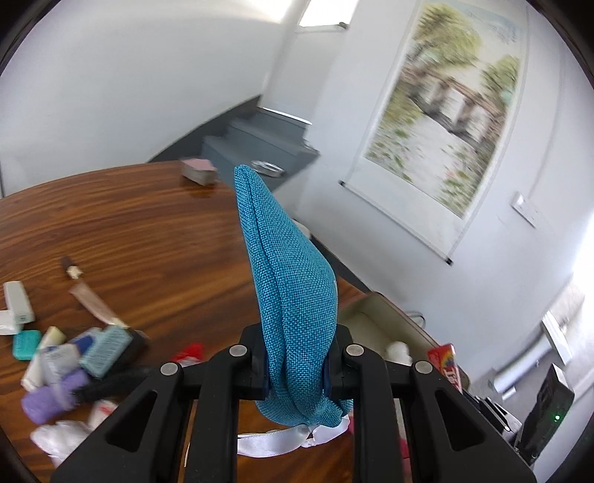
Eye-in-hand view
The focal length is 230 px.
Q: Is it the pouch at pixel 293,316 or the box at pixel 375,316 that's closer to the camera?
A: the pouch
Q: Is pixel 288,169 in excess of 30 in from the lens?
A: yes
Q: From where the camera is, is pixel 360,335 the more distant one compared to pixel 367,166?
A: no
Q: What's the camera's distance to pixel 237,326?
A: 11.3 in
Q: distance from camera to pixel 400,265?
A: 46.3 in
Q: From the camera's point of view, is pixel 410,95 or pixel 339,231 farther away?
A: pixel 339,231
